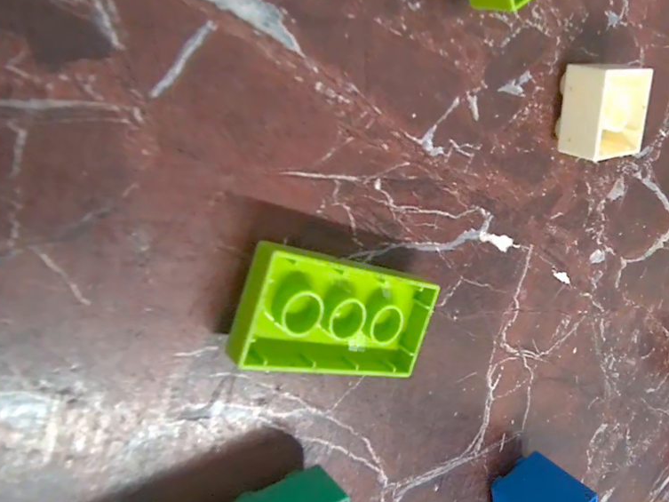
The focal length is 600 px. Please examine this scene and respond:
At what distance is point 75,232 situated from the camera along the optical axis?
153 mm

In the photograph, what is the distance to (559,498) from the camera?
262 mm

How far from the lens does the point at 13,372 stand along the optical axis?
0.509 ft

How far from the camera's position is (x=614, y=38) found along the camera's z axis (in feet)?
0.769

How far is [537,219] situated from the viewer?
9.47 inches

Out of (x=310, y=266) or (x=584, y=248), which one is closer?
(x=310, y=266)

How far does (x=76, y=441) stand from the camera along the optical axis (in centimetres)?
16.7

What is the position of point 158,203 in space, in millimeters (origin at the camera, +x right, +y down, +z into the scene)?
(-41, -11, 160)

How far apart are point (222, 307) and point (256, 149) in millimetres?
42

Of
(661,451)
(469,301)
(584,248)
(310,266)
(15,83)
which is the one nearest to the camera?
(15,83)

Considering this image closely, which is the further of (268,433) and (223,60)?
(268,433)

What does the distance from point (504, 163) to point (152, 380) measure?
0.137 metres

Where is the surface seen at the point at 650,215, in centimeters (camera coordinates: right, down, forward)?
(16.9, -1.8, 29.3)

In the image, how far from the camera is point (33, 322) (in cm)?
15.4

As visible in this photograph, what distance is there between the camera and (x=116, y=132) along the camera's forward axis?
151mm

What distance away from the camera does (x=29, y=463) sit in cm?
16.3

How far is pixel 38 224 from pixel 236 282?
1.90 inches

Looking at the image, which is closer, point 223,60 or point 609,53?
point 223,60

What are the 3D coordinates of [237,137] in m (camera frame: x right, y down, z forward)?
(-0.023, -0.027, 0.165)

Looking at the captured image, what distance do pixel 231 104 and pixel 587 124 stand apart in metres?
0.131

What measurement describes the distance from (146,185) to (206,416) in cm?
6.6

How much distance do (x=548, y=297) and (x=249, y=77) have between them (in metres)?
0.166

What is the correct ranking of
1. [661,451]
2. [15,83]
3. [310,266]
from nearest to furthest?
[15,83] < [310,266] < [661,451]
